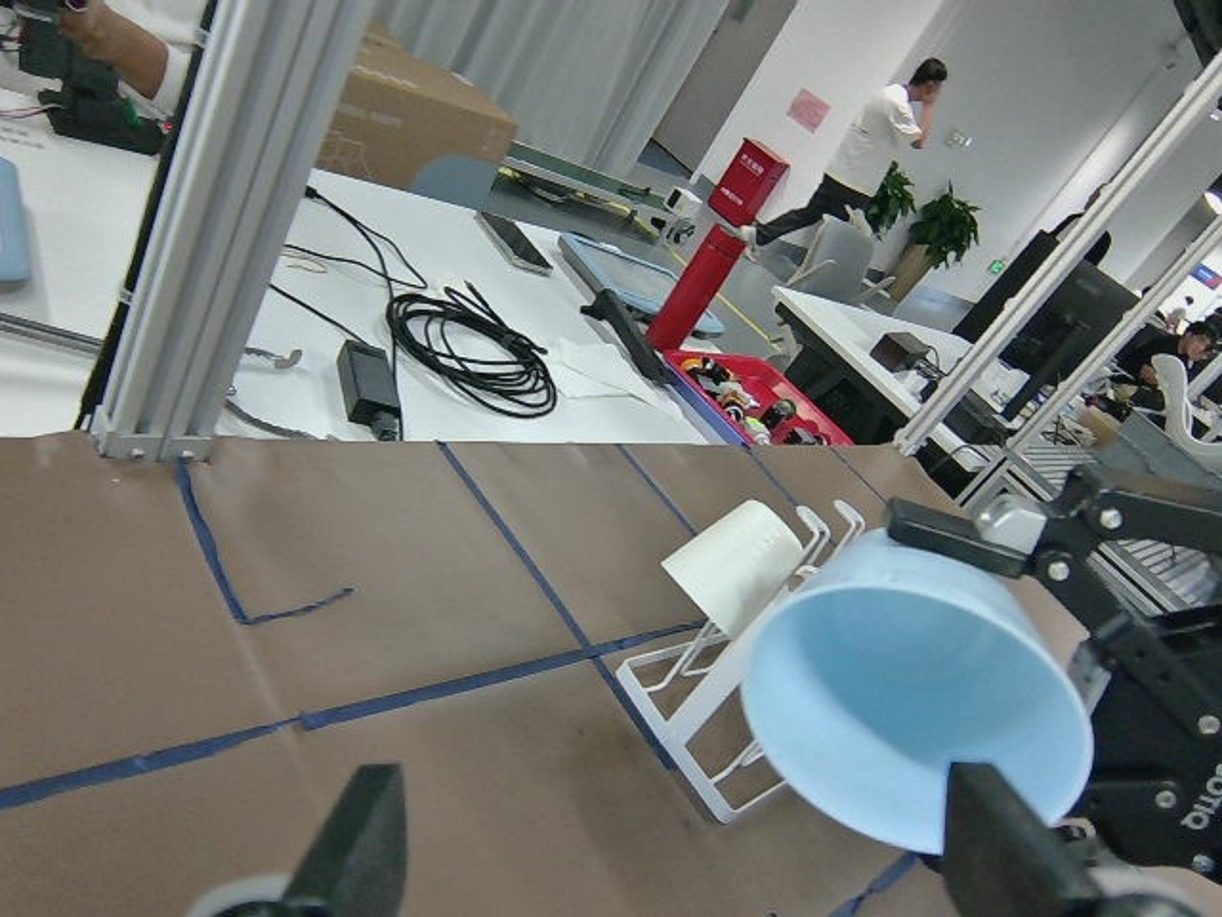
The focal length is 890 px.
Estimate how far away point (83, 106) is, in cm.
100.6
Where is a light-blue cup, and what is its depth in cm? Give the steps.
Position in the image: (902, 667)
Opposite edges: (814, 806), (1025, 618)
Size in the image = √((1025 - 814)² + (806 - 618)²) = 283 px
True size ≈ 8.9 cm
Distance from the camera = focal length · true size / size in the image = 890 · 8.9 / 283 = 28.0 cm
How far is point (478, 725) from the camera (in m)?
0.556
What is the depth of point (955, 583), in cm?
26.6
